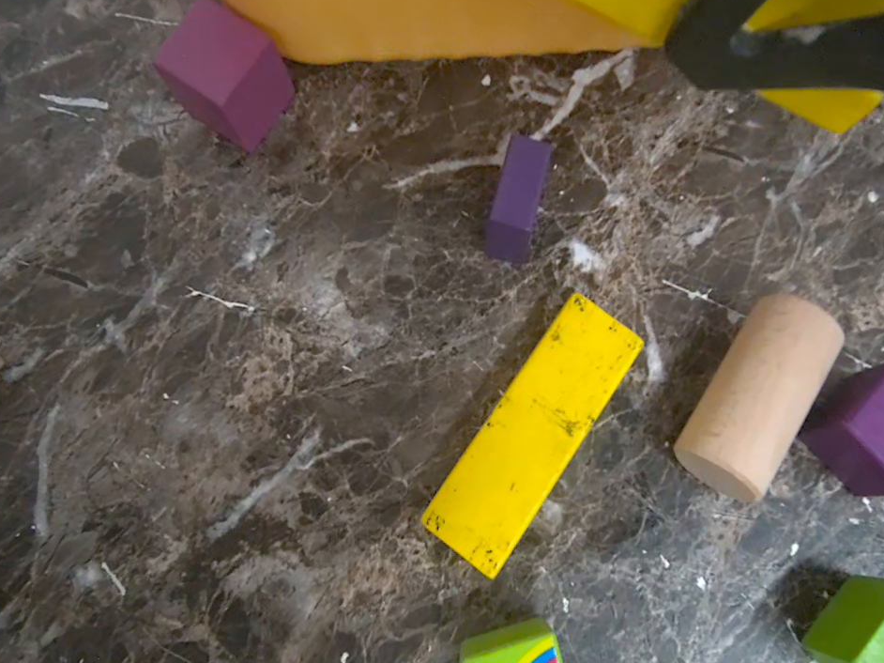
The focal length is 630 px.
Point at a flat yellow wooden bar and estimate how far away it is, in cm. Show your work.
Position in the image: (534, 436)
Endpoints: (456, 551), (611, 317)
Size in the image = sqrt((611 - 456)^2 + (551 - 317)^2) = 281 px
Physical size ≈ 8.9 cm
Depth = focal length * physical size / size in the image = 630 * 8.9 / 281 = 20.0 cm
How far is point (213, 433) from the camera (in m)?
0.218
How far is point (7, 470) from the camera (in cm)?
21.3
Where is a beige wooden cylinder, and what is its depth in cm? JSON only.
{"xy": [757, 395], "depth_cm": 19.7}
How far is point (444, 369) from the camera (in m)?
0.225
